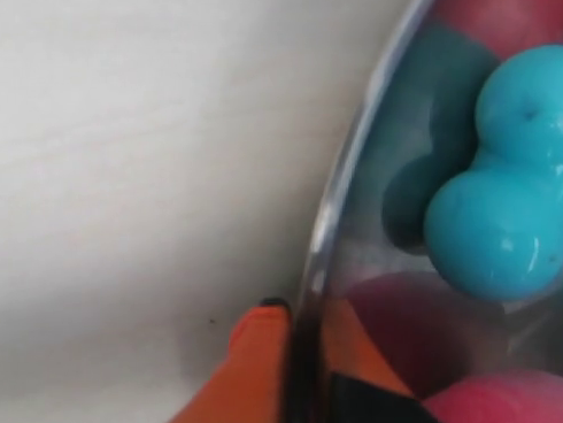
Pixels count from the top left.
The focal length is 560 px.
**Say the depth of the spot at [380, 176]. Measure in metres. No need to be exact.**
About 0.13 m from the camera.

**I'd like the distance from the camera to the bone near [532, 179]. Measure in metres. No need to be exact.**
Roughly 0.12 m from the viewpoint.

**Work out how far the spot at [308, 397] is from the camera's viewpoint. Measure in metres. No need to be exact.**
That's 0.10 m.

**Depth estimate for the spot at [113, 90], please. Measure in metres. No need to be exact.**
About 0.11 m from the camera.

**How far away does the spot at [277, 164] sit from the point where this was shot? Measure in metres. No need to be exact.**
0.13 m from the camera.

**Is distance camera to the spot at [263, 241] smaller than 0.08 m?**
no

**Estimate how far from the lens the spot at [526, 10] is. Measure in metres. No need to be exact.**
I'd say 0.14 m.

